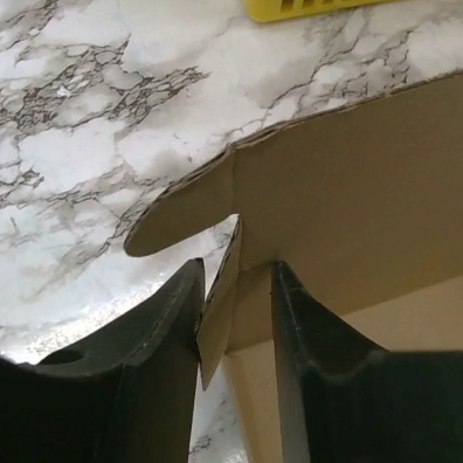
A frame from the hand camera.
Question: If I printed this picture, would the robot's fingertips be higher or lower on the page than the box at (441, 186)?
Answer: lower

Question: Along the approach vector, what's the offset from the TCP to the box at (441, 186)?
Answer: 0.030 metres

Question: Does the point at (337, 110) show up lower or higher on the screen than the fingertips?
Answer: higher

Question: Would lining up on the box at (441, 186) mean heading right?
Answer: yes

